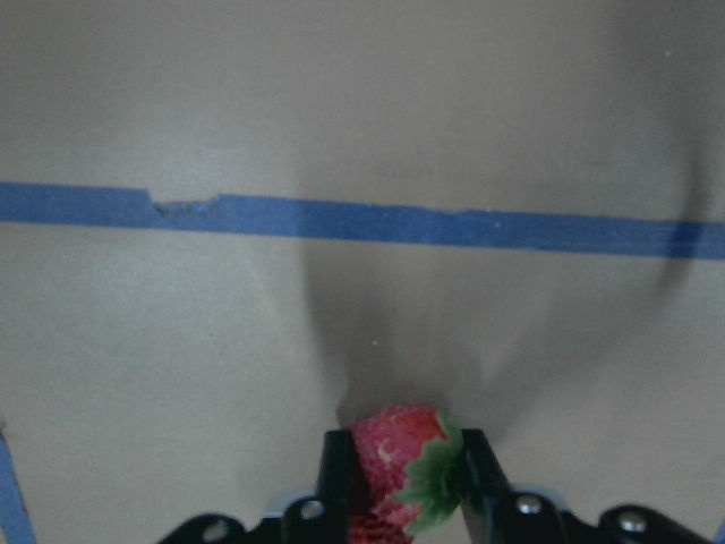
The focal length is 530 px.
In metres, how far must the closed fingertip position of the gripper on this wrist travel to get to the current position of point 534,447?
0.040

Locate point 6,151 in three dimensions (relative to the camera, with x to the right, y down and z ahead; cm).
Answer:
(-8.0, -2.7, 11.7)

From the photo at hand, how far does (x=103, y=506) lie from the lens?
0.167 m

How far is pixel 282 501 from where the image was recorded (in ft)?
0.548

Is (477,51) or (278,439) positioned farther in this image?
(278,439)

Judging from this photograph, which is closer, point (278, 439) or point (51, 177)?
point (51, 177)

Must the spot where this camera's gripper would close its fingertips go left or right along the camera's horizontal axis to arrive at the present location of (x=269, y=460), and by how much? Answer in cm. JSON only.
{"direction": "left", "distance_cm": 4.1}

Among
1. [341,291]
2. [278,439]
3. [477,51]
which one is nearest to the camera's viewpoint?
[477,51]

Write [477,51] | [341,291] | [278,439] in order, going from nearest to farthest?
1. [477,51]
2. [341,291]
3. [278,439]

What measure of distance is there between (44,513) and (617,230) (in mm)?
191

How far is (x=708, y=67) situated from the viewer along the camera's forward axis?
0.114 metres

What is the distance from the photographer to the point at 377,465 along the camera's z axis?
13.6 centimetres

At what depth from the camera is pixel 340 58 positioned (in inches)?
4.35

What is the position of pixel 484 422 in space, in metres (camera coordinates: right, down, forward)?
(0.036, 0.044, 0.156)

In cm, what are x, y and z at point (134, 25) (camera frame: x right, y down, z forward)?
(-4.7, -5.0, 10.6)

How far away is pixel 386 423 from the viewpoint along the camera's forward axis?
0.461 feet

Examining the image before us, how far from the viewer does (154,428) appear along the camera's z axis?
153 millimetres

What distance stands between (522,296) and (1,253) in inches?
5.14

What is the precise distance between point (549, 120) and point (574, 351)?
0.065 m

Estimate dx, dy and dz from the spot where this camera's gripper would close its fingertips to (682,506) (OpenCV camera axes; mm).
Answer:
(95, 20, 16)

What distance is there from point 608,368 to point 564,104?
0.076 meters

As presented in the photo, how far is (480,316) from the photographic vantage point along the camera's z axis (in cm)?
14.0

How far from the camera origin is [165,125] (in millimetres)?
115

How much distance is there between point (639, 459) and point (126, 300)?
0.523 ft

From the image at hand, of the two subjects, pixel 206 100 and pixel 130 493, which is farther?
pixel 130 493

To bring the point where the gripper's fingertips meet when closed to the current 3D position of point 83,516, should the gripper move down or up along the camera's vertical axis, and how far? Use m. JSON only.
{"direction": "down", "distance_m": 0.020}

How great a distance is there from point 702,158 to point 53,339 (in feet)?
0.552
